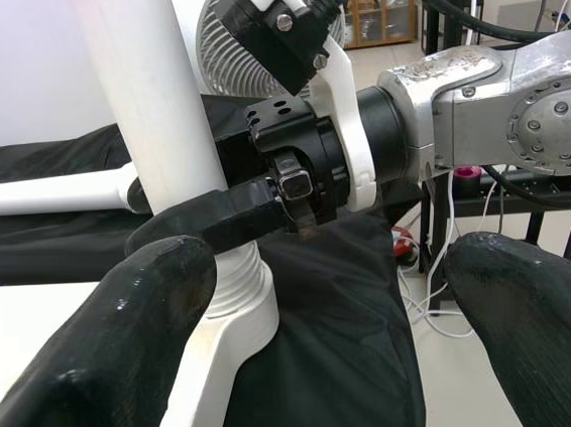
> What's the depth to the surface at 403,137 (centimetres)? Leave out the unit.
17.9
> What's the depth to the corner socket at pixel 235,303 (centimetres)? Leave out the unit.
21.3
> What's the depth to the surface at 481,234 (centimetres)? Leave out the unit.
9.4
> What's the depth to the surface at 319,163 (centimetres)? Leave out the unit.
16.7
